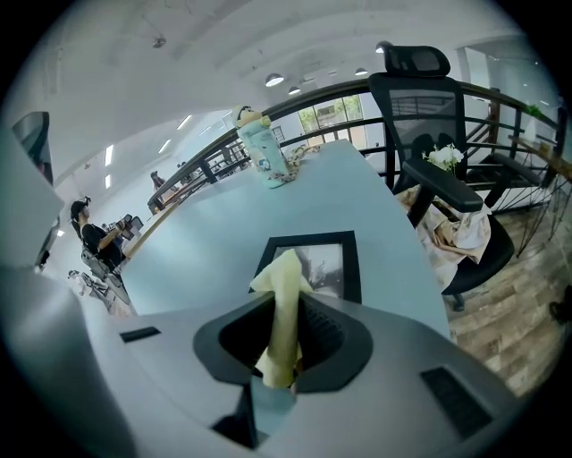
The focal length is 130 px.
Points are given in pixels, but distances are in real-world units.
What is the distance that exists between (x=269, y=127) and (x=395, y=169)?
2.920 feet

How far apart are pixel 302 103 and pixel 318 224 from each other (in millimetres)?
787

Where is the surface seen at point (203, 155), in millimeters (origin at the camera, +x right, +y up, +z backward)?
(-698, 568, -945)

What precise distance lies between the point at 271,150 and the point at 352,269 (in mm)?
295

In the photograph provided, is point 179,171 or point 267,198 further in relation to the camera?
point 179,171

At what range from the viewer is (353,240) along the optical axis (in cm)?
13.7

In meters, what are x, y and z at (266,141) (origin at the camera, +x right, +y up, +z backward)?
(-0.045, 0.187, -0.278)

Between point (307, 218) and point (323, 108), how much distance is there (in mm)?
6516

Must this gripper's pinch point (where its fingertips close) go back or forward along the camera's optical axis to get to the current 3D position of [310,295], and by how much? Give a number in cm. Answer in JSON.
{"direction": "back", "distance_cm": 1.9}

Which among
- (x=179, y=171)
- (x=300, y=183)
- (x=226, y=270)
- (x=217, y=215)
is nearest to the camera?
(x=226, y=270)

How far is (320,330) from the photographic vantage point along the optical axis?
0.065 meters

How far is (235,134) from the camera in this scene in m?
0.803

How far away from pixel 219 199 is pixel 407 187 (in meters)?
0.791

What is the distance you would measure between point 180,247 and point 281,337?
0.362 m

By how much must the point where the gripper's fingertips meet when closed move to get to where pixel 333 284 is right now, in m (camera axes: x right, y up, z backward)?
(0.051, -0.005, -0.008)

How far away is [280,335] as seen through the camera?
0.080 metres

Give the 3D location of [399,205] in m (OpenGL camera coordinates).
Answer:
(0.164, 0.026, -0.159)

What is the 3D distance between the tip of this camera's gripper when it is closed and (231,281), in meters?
0.094

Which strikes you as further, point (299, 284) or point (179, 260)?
point (179, 260)

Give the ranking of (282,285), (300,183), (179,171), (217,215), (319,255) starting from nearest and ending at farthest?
(282,285)
(319,255)
(300,183)
(217,215)
(179,171)

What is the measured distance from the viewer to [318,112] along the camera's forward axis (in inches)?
181.68

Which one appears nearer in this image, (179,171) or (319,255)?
(319,255)

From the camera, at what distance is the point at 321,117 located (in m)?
4.742

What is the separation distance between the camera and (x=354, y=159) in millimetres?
324

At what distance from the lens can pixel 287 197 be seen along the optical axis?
0.288m

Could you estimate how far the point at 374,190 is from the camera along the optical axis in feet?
0.667

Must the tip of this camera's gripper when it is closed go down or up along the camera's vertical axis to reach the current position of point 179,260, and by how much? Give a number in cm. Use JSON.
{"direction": "down", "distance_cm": 3.5}
